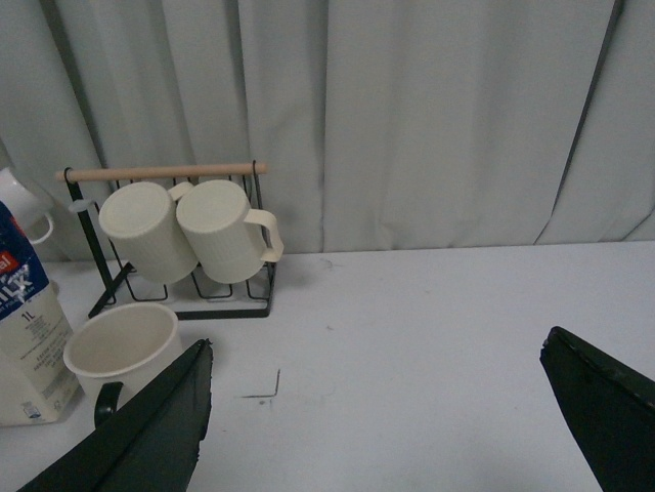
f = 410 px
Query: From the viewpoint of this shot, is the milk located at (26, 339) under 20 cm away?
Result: no
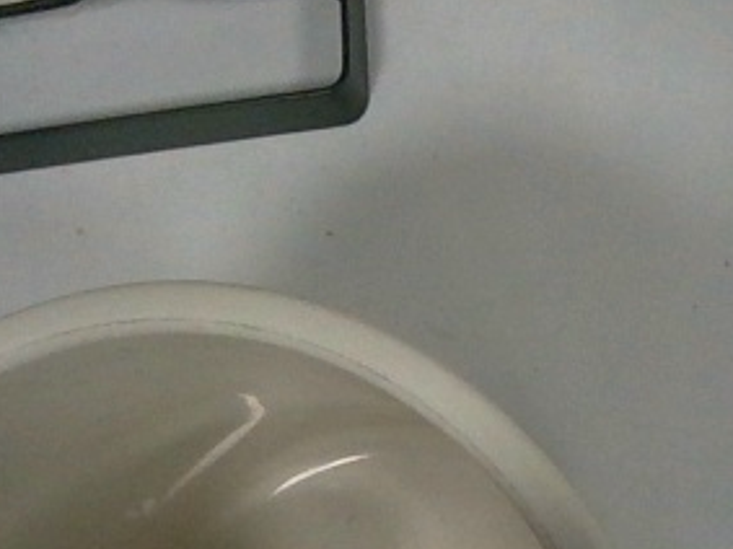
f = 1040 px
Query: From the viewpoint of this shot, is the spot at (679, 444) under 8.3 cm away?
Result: no
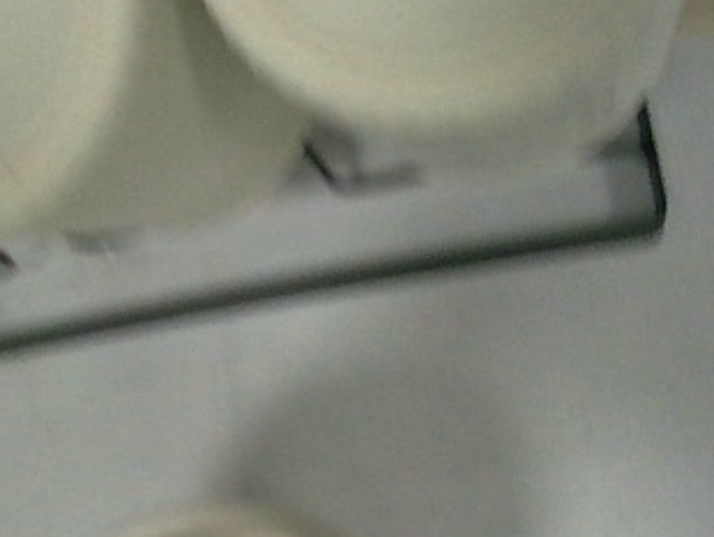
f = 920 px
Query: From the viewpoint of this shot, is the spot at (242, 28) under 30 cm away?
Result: yes
